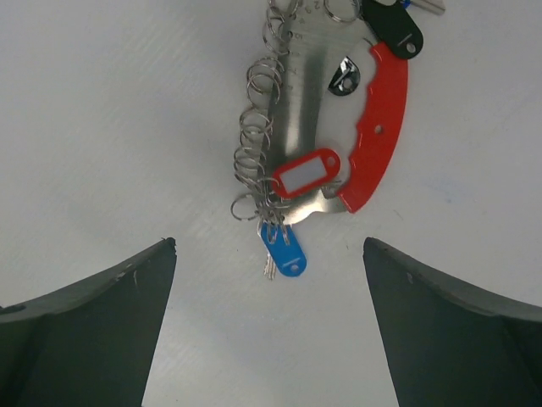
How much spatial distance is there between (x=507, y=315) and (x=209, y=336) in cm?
23.6

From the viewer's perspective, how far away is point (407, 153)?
22.6 cm

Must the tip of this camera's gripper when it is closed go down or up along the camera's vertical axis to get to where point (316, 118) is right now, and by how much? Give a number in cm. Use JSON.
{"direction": "up", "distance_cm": 7.7}

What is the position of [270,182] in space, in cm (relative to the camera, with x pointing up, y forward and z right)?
(1.7, 22.7, -0.1)

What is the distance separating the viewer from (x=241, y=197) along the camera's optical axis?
0.234 meters

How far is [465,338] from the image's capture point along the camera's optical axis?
73mm

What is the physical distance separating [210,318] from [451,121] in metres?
0.227

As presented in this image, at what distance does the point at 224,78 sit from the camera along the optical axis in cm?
21.4

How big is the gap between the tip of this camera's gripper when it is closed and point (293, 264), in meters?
0.100

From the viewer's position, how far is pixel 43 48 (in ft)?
0.689

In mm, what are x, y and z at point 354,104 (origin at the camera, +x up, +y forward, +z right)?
(68, 218, 55)

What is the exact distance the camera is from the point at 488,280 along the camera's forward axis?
25.1 centimetres

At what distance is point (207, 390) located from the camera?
0.279 m

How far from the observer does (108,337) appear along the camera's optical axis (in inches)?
3.50

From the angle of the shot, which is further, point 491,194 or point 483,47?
point 491,194

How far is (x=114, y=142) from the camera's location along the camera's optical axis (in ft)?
0.738

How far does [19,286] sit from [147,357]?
0.673 ft

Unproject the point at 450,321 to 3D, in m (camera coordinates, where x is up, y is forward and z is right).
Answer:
(-0.027, 0.079, 0.043)

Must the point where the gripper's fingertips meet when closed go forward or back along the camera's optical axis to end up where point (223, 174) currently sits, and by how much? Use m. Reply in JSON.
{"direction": "forward", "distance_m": 0.081}

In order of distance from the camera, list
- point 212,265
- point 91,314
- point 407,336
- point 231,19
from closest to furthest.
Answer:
point 91,314 < point 407,336 < point 231,19 < point 212,265

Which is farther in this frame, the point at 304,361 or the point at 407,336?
the point at 304,361

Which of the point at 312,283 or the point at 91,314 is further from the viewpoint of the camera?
the point at 312,283

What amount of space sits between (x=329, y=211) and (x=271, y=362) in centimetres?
13.6

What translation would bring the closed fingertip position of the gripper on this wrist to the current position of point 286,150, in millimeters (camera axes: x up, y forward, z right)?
(56, 75, 11)

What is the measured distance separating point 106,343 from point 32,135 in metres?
0.201

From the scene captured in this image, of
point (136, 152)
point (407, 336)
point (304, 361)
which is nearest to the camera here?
point (407, 336)

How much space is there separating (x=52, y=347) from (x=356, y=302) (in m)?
0.224
